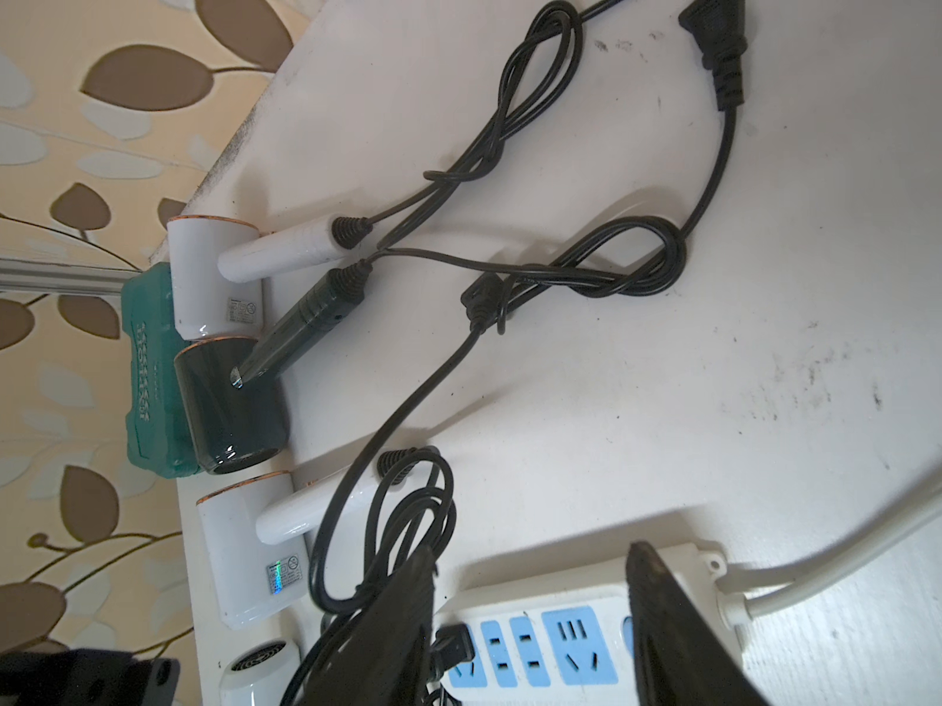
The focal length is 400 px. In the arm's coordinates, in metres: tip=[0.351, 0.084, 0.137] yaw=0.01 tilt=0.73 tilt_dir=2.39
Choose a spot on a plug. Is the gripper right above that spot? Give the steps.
Plug: pixel (717, 27)
Going straight down, the gripper lands at: (662, 456)
Gap right in the image ≈ 0.029 m
Gap up in the image ≈ 0.182 m
Image right, in the arm's axes = (cos(yaw), sin(yaw)) = (cos(0.01), sin(0.01)) = (1.000, 0.010)
Image up, in the arm's axes = (-sin(yaw), cos(yaw)) = (-0.010, 1.000)
Move = gap right * image right + gap up * image up = 0.029 * (1.000, 0.010) + 0.182 * (-0.010, 1.000) = (0.027, 0.182) m
New position = tip + move = (0.351, 0.084) + (0.027, 0.182) = (0.378, 0.266) m
Length of the move = sqrt(0.027^2 + 0.182^2) = 0.184 m
Lined up (within 0.02 m)? 0.184 >= 0.02, so no
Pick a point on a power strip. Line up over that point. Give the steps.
Power strip: pixel (552, 626)
Going straight down, the gripper lands at: (662, 456)
Gap right in the image ≈ -0.050 m
Gap up in the image ≈ -0.085 m
Image right, in the arm's axes = (cos(yaw), sin(yaw)) = (cos(0.01), sin(0.01)) = (1.000, 0.010)
Image up, in the arm's axes = (-sin(yaw), cos(yaw)) = (-0.010, 1.000)
Move = gap right * image right + gap up * image up = -0.050 * (1.000, 0.010) + (-0.085) * (-0.010, 1.000) = (-0.049, -0.086) m
New position = tip + move = (0.351, 0.084) + (-0.049, -0.086) = (0.302, -0.002) m
Length of the move = sqrt((-0.049)^2 + (-0.086)^2) = 0.099 m
Lined up before the move (within 0.02 m)? 0.099 >= 0.02, so no
